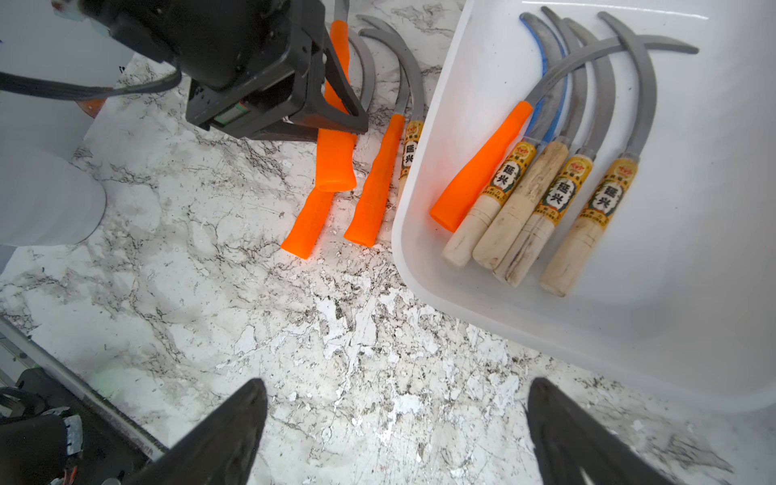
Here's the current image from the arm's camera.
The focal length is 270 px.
Going 18 centimetres along the direction the fingers point: short of the white tray near (664,319) still? Yes or no?
no

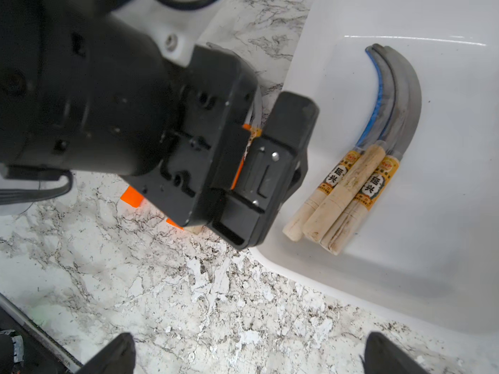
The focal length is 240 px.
Going 20 centimetres along the direction the fingers point: short of the white tray near (441,264) still? Yes or no?
no

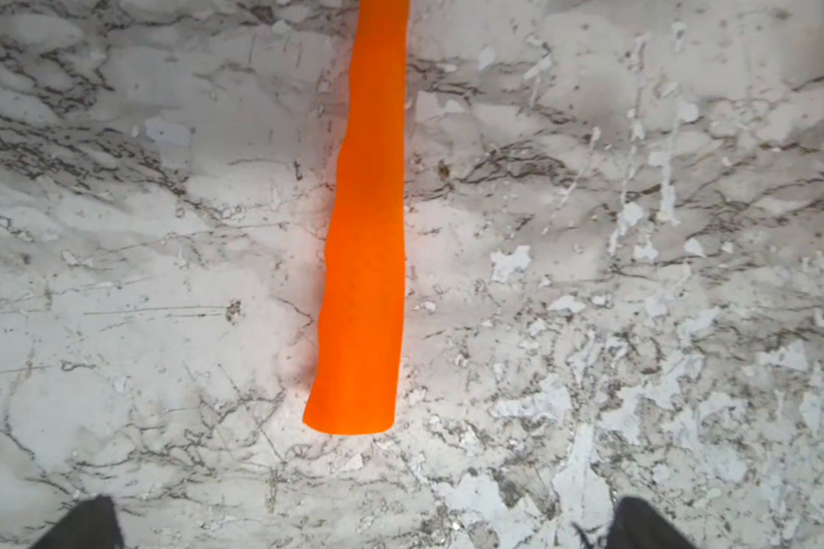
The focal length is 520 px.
Going 4.3 centimetres along the direction the fingers point: short of the orange-handled sickle near (354,393) still? Yes or no?
yes

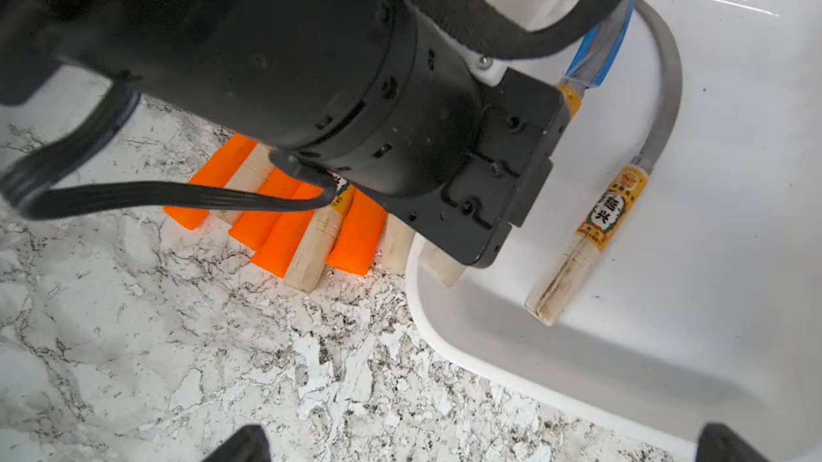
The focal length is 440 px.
Going 40 centimetres along the direction the fingers point: short of the white tray near (710,325) still? Yes or no?
no

